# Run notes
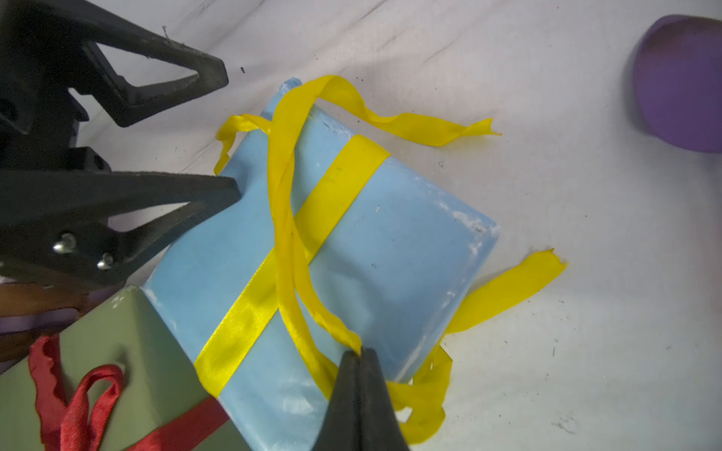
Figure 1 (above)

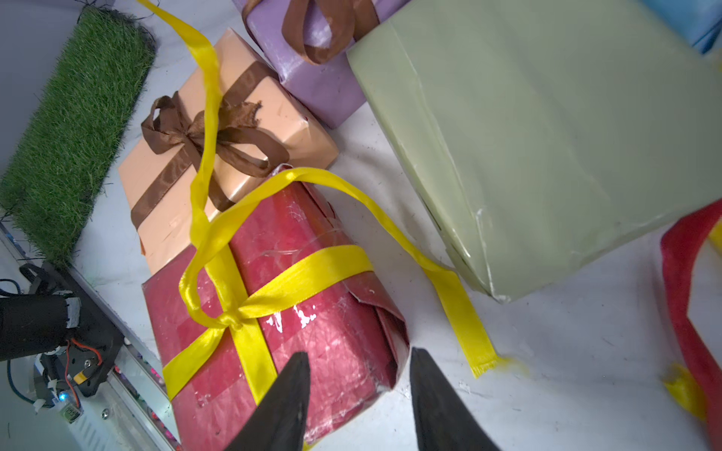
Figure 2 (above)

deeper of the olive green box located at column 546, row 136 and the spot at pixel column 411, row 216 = spot at pixel column 411, row 216
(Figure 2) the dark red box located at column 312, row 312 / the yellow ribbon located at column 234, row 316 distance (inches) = 1.8
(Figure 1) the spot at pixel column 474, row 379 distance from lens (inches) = 6.3
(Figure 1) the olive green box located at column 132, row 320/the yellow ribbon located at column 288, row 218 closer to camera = yellow ribbon
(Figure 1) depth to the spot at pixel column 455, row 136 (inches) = 7.3
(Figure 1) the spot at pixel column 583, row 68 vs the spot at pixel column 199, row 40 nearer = spot at pixel column 583, row 68
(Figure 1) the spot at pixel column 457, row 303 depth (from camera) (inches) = 3.9
